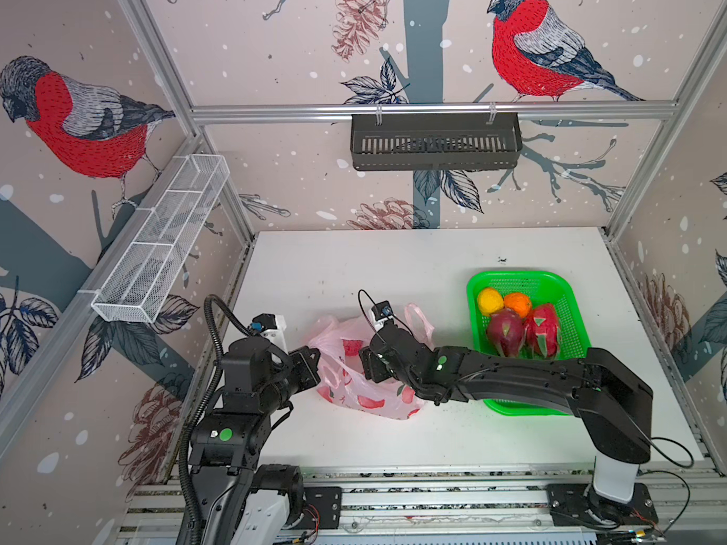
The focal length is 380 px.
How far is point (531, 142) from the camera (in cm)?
105.8
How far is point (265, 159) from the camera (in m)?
1.099
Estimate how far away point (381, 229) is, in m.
1.289
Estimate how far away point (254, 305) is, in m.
1.079
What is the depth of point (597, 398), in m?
0.452
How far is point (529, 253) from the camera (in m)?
1.198
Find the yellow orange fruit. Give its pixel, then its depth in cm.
(490, 301), 99.0 cm
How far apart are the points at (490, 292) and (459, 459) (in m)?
0.406
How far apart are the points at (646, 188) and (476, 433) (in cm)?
86.0
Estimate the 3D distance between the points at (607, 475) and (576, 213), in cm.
85.0
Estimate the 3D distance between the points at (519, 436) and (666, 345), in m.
0.518
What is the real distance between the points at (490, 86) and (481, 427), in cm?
81.5
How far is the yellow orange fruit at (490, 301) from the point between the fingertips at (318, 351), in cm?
46.2
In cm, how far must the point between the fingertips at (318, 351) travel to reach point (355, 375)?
8.6
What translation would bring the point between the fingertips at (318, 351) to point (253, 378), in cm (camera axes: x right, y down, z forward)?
-3.7, -1.1, -21.7
